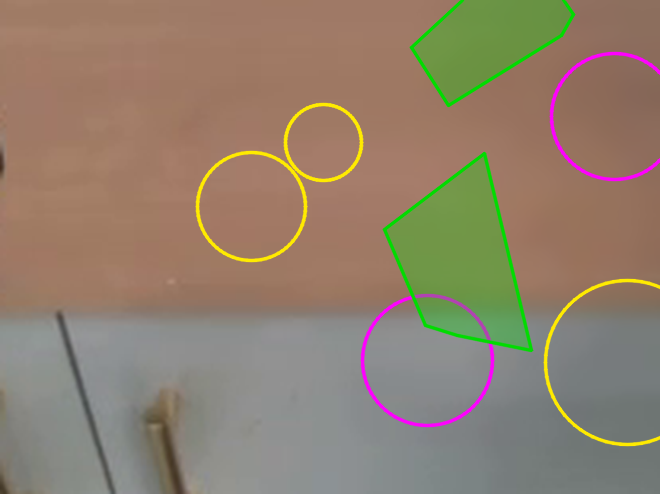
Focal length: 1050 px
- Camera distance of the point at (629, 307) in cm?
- 37.6 centimetres
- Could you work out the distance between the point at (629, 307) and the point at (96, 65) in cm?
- 25.1 centimetres
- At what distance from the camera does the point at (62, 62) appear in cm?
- 46.3 centimetres
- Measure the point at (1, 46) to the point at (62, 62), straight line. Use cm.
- 3.3 centimetres
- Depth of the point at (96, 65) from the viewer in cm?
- 46.1 centimetres
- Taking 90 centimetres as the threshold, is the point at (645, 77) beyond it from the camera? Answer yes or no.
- no
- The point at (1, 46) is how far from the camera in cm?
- 47.1 centimetres
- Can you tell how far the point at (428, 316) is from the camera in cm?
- 37.4 centimetres
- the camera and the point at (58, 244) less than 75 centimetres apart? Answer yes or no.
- yes
